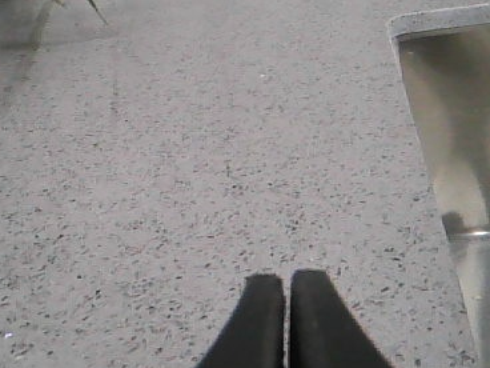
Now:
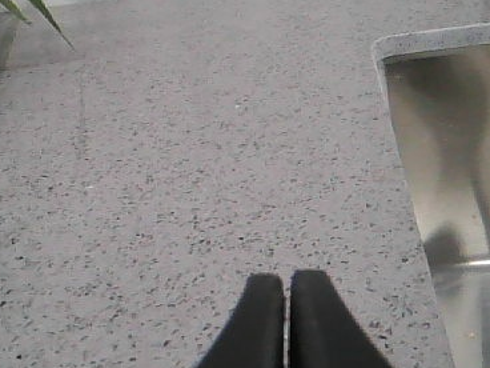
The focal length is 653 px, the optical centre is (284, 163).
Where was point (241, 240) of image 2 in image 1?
[270, 185]
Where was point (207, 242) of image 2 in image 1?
[239, 187]
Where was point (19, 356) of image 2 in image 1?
[78, 275]
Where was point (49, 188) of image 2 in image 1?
[94, 145]
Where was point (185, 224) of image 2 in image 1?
[219, 173]
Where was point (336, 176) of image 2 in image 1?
[354, 133]
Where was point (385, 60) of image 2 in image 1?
[399, 37]
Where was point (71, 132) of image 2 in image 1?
[110, 98]
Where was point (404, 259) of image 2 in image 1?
[416, 199]
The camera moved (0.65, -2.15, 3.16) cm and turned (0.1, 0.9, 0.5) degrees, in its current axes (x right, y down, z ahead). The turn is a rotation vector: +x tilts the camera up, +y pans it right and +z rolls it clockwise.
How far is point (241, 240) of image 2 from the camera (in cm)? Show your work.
Match in image 1: (270, 185)
Lens distortion: small
With the camera's turn undone = (270, 185) rotated by (-0.1, -0.9, -0.5) degrees = (260, 186)
Parallax in y = 186 - 240 = -54 px
Pixels from centre = 186 - 163 = 23 px
Depth = (focal length * move down - pixels from centre * move ahead) / parallax = (653 * (-2.15) - 23 * 3.16) / (-54) = (-1403.95 - 72.68) / (-54) = -1476.63 / (-54) = 27.3 cm
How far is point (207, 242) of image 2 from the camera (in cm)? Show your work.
Match in image 1: (239, 187)
Lens distortion: small
With the camera's turn undone = (239, 187) rotated by (-0.1, -0.9, -0.5) degrees = (229, 189)
Parallax in y = 189 - 242 = -53 px
Pixels from centre = 189 - 163 = 26 px
Depth = (focal length * move down - pixels from centre * move ahead) / parallax = (653 * (-2.15) - 26 * 3.16) / (-53) = (-1403.95 - 82.16) / (-53) = -1486.11 / (-53) = 28.0 cm
